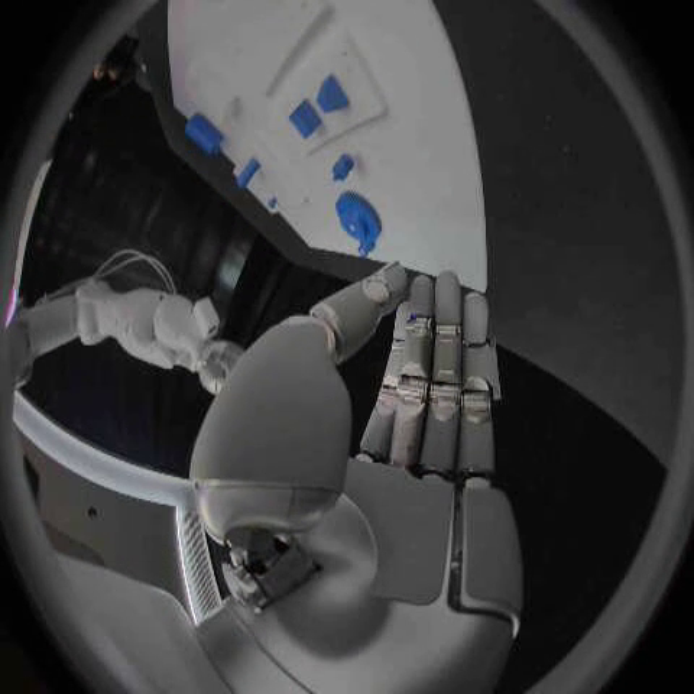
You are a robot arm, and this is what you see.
[INFO] the spot at pixel (x=430, y=214) camera range (cm): 15
[INFO] the spot at pixel (x=304, y=190)/the spot at pixel (x=340, y=188) closer to camera: spot at pixel (x=340, y=188)
[INFO] depth diff the spot at pixel (x=503, y=249) - the spot at pixel (x=469, y=161) (cm): 5
[INFO] the spot at pixel (x=405, y=227) depth (from camera) (cm): 19
[INFO] distance from the spot at pixel (x=340, y=188) to the spot at pixel (x=304, y=190) (cm): 7
[INFO] estimated depth of the spot at pixel (x=402, y=162) (cm): 12
[INFO] dist the spot at pixel (x=503, y=249) to the spot at pixel (x=405, y=227) (cm): 10
